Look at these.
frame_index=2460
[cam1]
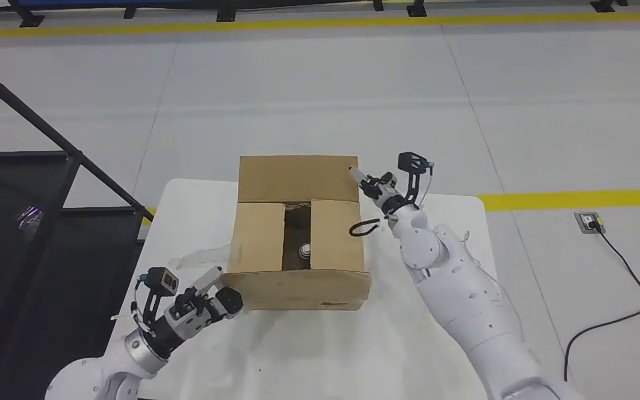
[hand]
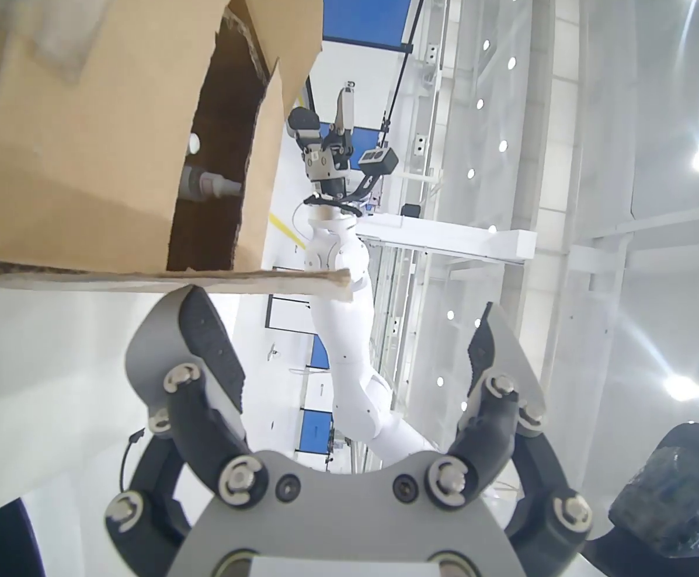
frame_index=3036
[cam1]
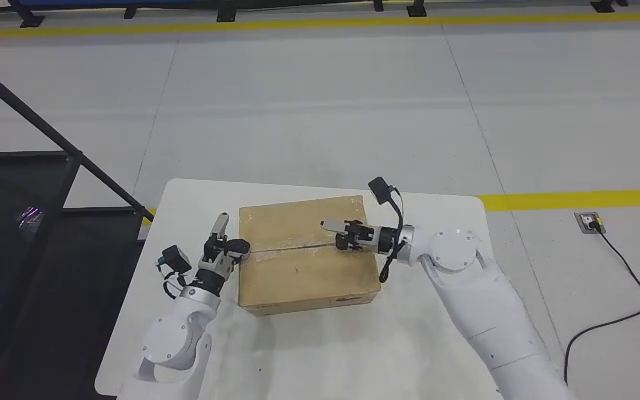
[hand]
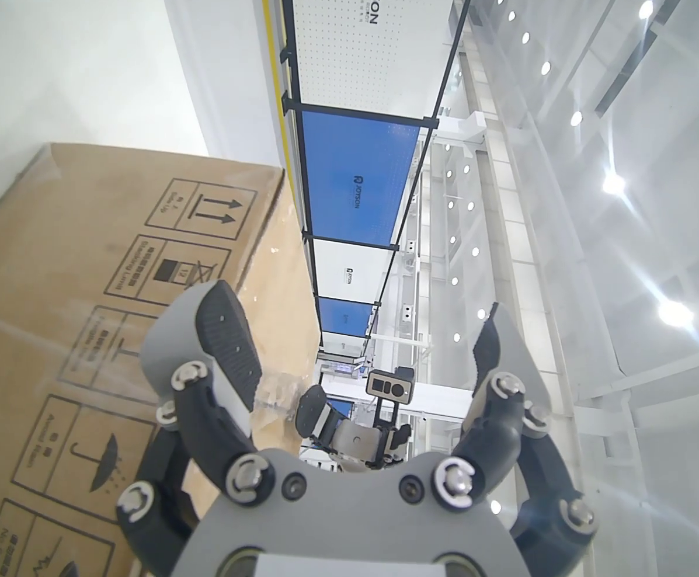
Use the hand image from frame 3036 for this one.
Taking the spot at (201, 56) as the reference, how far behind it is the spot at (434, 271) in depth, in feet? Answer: Approximately 23.1 ft
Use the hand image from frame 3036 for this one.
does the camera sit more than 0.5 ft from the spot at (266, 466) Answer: Nope
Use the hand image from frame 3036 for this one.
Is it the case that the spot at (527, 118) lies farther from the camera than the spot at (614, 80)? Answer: Yep
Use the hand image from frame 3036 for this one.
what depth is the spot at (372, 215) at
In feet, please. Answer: Approximately 9.7 ft
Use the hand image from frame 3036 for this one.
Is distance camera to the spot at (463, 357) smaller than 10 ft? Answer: Nope
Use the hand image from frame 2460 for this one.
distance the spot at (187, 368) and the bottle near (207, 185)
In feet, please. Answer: Approximately 1.0 ft
